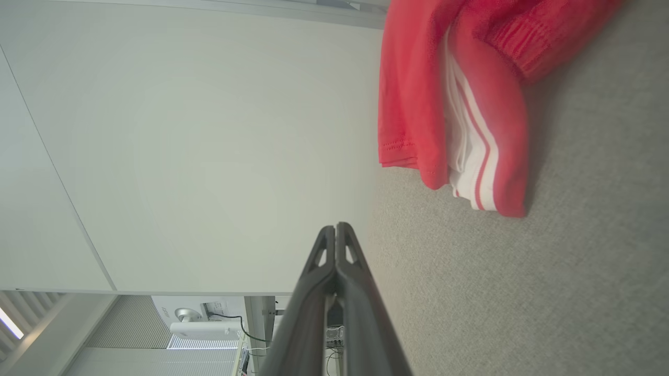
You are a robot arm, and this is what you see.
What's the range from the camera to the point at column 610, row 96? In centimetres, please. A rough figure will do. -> about 11 centimetres
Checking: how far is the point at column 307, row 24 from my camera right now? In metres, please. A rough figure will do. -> about 0.62 metres
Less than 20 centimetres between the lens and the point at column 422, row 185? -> no
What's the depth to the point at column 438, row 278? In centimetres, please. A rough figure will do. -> about 24 centimetres
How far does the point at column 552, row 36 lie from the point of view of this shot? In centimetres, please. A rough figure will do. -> about 11 centimetres
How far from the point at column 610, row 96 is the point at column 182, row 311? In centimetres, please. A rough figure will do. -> about 150 centimetres
